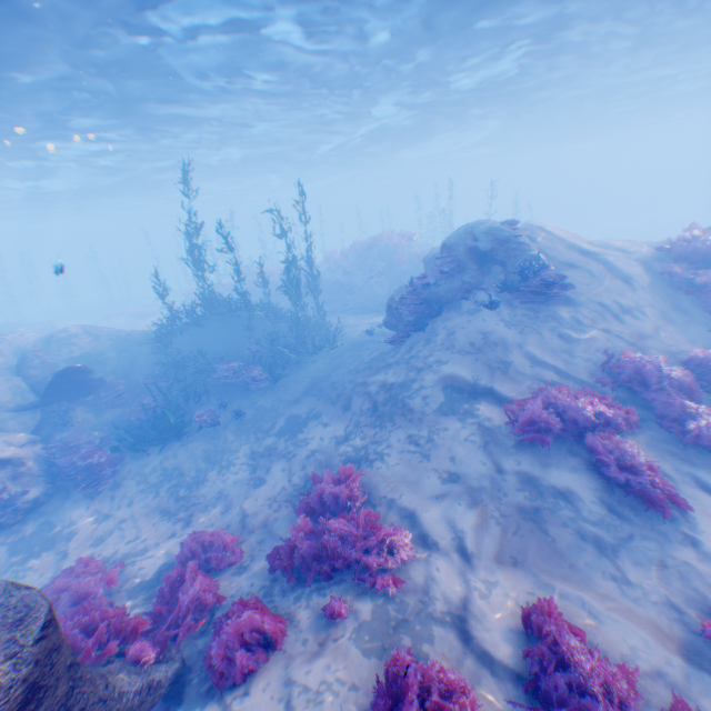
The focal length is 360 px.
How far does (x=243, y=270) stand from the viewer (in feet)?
92.2

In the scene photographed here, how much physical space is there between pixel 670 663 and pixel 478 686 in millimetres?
2499

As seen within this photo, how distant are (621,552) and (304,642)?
502 cm

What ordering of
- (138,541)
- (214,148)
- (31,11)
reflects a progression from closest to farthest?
(138,541) < (31,11) < (214,148)

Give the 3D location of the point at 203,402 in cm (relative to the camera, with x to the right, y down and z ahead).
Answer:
(-609, 190, 1428)

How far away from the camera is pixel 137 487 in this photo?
11.2 m

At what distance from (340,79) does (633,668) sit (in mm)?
23904

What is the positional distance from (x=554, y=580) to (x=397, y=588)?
2.42m

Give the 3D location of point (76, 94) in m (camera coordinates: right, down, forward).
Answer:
(-12.86, -11.99, 16.36)

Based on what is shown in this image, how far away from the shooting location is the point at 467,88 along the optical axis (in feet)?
76.2

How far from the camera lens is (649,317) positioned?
1007 centimetres

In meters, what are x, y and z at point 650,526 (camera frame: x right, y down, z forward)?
(4.91, 2.84, 5.92)

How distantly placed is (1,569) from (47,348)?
1041 centimetres

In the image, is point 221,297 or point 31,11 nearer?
point 31,11

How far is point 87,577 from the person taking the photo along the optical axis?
23.6 feet

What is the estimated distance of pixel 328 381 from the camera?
43.6 feet

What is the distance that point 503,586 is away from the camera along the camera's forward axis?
545cm

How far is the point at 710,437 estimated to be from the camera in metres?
6.90

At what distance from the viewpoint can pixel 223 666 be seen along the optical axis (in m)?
4.52

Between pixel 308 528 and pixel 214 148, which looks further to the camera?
pixel 214 148

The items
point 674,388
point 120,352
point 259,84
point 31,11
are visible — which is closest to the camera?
point 674,388

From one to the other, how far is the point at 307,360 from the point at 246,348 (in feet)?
9.28

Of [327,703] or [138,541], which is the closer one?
[327,703]
